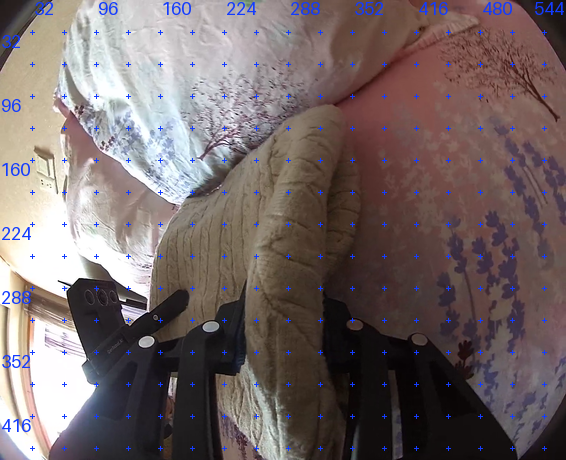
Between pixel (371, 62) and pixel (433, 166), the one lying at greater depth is pixel (371, 62).
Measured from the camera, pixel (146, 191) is 33.1 centimeters away.
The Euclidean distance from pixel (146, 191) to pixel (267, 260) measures 35.0 centimeters.
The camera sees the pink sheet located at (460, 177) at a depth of 8.5 centimeters.
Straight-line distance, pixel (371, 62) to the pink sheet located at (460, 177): 12.4 centimeters.
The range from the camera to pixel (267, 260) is 8.7 centimeters.
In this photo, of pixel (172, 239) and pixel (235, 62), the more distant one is pixel (172, 239).
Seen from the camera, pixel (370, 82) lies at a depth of 15.3 centimeters.
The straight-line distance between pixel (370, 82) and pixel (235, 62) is 12.0 centimeters.
